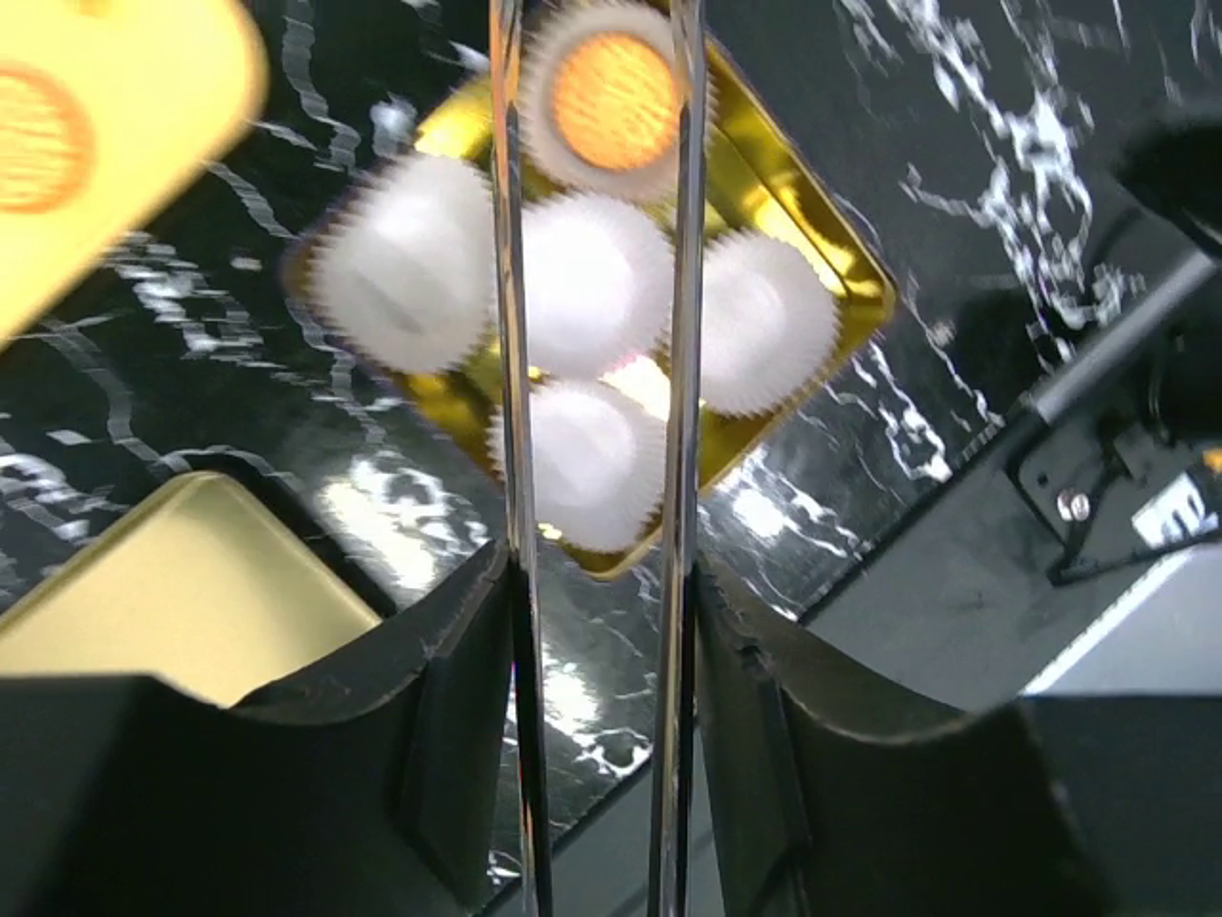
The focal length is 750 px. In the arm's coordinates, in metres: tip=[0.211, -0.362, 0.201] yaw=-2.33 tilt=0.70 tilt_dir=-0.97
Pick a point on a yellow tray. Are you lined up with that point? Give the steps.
Yellow tray: pixel (125, 94)
Where the gripper would land if it went straight down: (542, 443)
Offset right in the picture ≈ -0.153 m
Offset up in the picture ≈ 0.131 m
Picture right, in the arm's axes = (cos(yaw), sin(yaw)) = (cos(-2.33), sin(-2.33)) = (-0.688, -0.725)
Picture up, in the arm's axes = (-sin(yaw), cos(yaw)) = (0.725, -0.688)
Move = offset right × picture right + offset up × picture up = -0.153 × (-0.688, -0.725) + 0.131 × (0.725, -0.688) = (0.200, 0.021) m
Target = tip + move = (0.211, -0.362) + (0.200, 0.021) = (0.411, -0.341) m
Distance to move = √(0.200² + 0.021²) = 0.201 m
Lined up (within 0.02 m)? 0.201 ≥ 0.02, so no
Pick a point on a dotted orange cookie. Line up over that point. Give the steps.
Dotted orange cookie: pixel (44, 123)
Where the gripper would land if it went straight down: (542, 443)
Offset right in the picture ≈ -0.177 m
Offset up in the picture ≈ 0.116 m
Picture right, in the arm's axes = (cos(yaw), sin(yaw)) = (cos(-2.33), sin(-2.33)) = (-0.688, -0.725)
Picture up, in the arm's axes = (-sin(yaw), cos(yaw)) = (0.725, -0.688)
Move = offset right × picture right + offset up × picture up = -0.177 × (-0.688, -0.725) + 0.116 × (0.725, -0.688) = (0.206, 0.049) m
Target = tip + move = (0.211, -0.362) + (0.206, 0.049) = (0.417, -0.313) m
Distance to move = √(0.206² + 0.049²) = 0.212 m
Lined up to begin with (within 0.02 m)? 0.212 ≥ 0.02, so no
